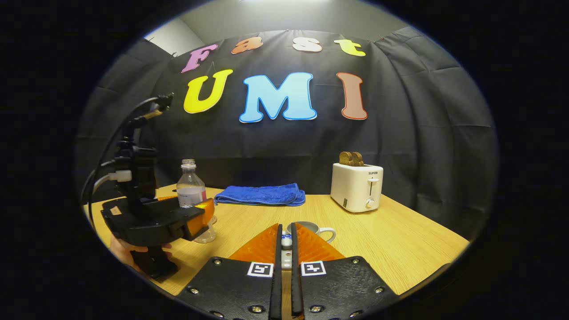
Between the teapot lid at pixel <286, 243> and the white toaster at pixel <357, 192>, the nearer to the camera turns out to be the teapot lid.
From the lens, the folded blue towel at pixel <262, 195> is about 528mm away.
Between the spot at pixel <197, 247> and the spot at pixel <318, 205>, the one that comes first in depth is the spot at pixel <197, 247>.
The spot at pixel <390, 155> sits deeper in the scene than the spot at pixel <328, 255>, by 500mm.
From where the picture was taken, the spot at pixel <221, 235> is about 273mm away.
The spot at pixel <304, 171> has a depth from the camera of 638mm.
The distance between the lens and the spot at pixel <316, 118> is 616mm.
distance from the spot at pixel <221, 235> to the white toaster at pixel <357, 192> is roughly 399mm
